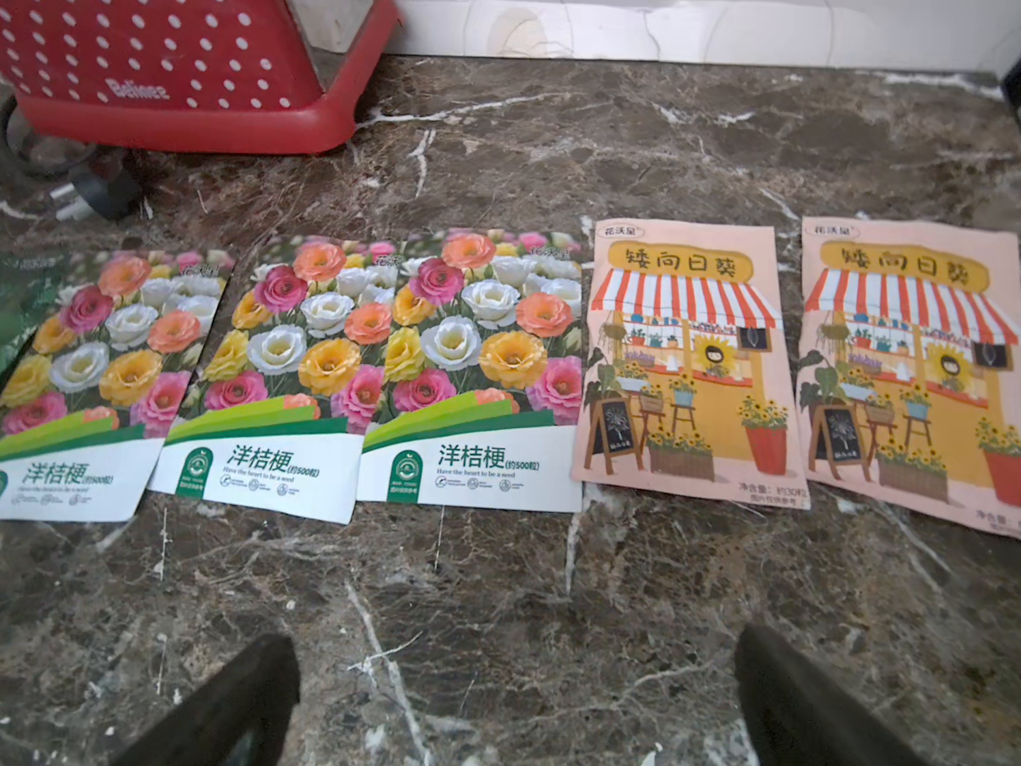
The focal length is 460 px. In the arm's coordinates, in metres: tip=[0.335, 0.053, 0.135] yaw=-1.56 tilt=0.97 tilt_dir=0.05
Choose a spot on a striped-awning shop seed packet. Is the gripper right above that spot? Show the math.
Striped-awning shop seed packet: at (63, 453)
Where the gripper would land: (529, 662)
Offset right in the image ~ -0.262 m
Offset up in the image ~ 0.094 m
Image right, in the arm's axes = (cos(yaw), sin(yaw)) = (cos(-1.56), sin(-1.56)) = (0.011, -1.000)
Image up, in the arm's axes = (-sin(yaw), cos(yaw)) = (1.000, 0.011)
Move = offset right * image right + offset up * image up = -0.262 * (0.011, -1.000) + 0.094 * (1.000, 0.011) = (0.091, 0.263) m
Goal = tip + move = (0.335, 0.053) + (0.091, 0.263) = (0.426, 0.316) m
Length of the move = sqrt(0.091**2 + 0.263**2) = 0.278 m
Lined up (within 0.02 m)? 0.278 >= 0.02, so no
